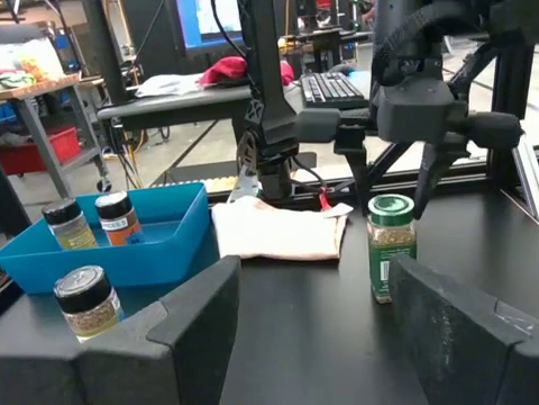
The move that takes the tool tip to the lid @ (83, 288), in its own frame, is 7.2 inches left, 4.6 inches down and 6.7 inches forward.
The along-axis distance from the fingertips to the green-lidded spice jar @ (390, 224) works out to 8.6 inches.
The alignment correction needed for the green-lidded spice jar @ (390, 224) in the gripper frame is 3.5 inches right and 3.1 inches down.
